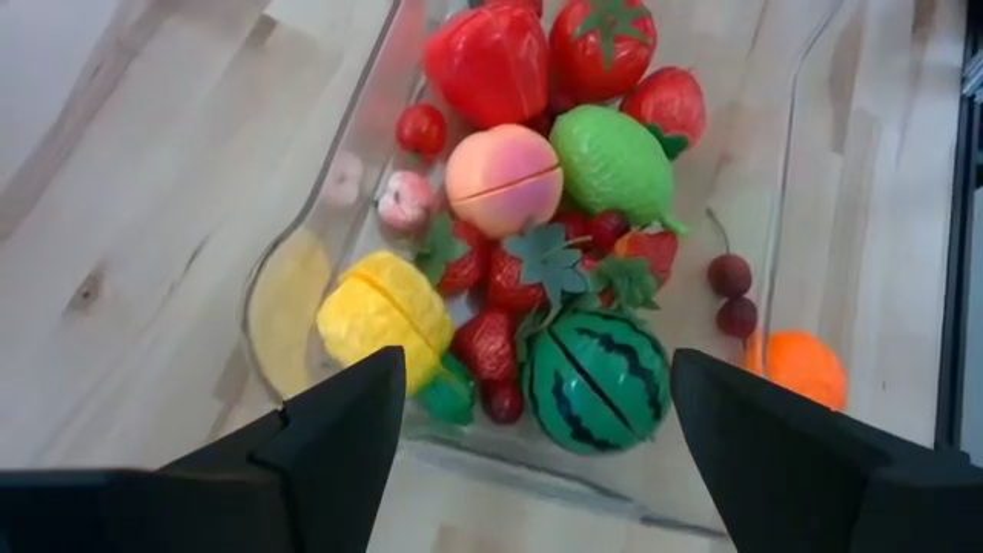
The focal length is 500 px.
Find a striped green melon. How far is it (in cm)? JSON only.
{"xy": [596, 380], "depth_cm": 18.7}
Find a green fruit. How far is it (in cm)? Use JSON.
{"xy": [613, 162], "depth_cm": 22.9}
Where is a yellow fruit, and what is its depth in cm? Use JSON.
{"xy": [383, 315], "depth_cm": 18.5}
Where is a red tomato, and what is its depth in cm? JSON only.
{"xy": [604, 43], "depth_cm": 24.0}
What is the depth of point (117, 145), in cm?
21.6
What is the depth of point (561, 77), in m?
0.255
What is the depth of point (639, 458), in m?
0.249
